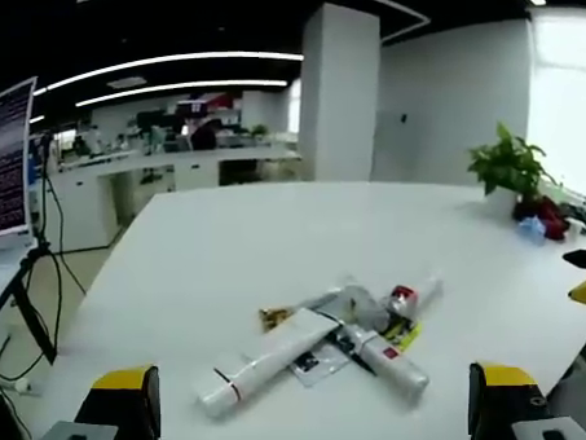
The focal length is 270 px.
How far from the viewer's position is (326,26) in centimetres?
233.8

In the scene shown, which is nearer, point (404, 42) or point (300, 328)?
point (300, 328)

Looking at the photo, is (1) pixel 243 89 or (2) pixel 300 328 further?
(1) pixel 243 89

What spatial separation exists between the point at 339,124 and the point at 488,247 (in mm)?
2454

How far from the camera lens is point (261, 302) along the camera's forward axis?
1.279 ft

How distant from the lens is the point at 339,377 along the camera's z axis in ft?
0.843

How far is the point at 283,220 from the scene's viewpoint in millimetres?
738

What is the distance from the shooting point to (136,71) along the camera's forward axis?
4.164m

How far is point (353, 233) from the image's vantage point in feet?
2.159

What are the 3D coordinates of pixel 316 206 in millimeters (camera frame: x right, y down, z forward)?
(75, -44, 887)

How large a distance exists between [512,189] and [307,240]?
2.689 ft

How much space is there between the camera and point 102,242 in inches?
84.96

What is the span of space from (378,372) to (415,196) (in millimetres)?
1013

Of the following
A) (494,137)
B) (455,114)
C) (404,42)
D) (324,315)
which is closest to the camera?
(324,315)

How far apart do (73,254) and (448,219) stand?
298.2 centimetres

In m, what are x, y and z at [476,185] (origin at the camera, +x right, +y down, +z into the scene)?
(1.770, -0.385, 2.222)

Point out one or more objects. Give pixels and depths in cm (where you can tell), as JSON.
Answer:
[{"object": "red-marked label", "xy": [390, 366], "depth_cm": 23.8}, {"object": "green-and-black sachet", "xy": [405, 342], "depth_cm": 30.2}, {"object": "potted plant", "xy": [510, 172], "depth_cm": 75.4}, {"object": "long white tube", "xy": [267, 357], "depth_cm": 25.3}, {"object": "white tabletop", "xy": [254, 243], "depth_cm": 58.9}, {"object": "stand", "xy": [32, 321]}]

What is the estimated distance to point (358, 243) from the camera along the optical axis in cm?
59.9
